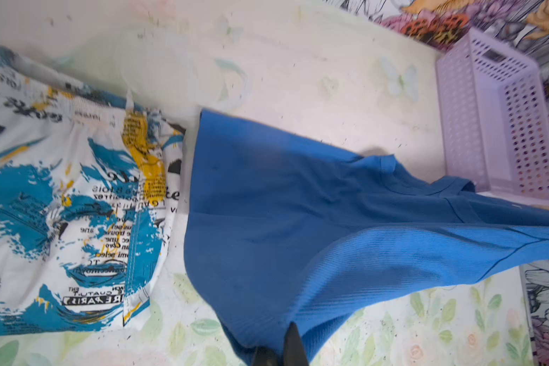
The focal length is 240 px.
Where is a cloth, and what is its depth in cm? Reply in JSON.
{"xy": [292, 210], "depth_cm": 36.4}
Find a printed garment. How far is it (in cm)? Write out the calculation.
Location: (62, 156)
Edge pixels: (67, 76), (67, 329)
Span in pixels = 329 - 76 = 253 px
Actual span ~ 25.7 cm
Depth = focal length * actual span / span in pixels = 240 * 25.7 / 253 = 24.4 cm
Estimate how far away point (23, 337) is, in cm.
24.6
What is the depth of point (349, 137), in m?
0.438
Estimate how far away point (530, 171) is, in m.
0.565
